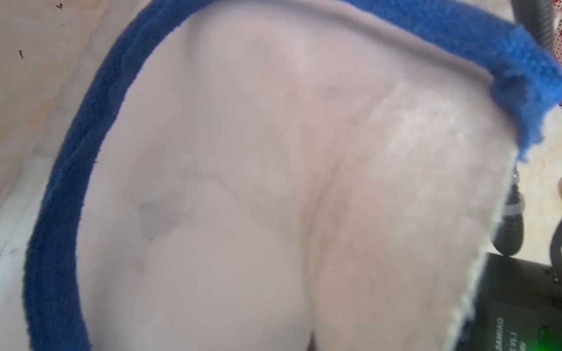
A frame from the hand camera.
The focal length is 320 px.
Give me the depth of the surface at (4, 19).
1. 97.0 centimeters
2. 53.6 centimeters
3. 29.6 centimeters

3.

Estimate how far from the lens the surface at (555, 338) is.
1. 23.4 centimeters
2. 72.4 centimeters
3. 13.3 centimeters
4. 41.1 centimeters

3.

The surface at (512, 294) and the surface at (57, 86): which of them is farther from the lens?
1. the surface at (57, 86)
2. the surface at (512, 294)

1.

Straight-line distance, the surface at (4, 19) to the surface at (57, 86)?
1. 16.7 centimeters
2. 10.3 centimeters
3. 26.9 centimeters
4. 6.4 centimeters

4.

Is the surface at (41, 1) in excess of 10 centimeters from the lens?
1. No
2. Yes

2.

